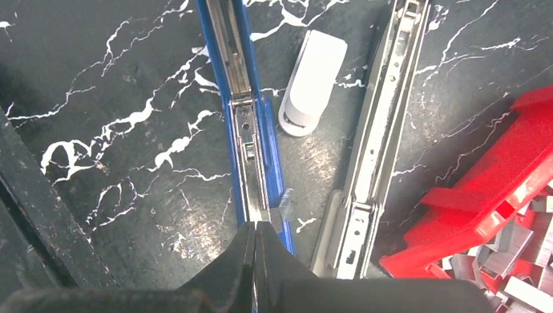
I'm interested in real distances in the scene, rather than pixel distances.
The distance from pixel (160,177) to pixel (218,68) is 3 inches.
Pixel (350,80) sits 10 inches from the camera.
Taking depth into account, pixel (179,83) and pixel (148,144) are 2 inches apart.
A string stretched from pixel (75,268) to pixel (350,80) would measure 9 inches.
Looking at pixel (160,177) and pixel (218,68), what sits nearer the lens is pixel (218,68).
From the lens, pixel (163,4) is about 9 inches away.
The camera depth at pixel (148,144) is 9 inches.
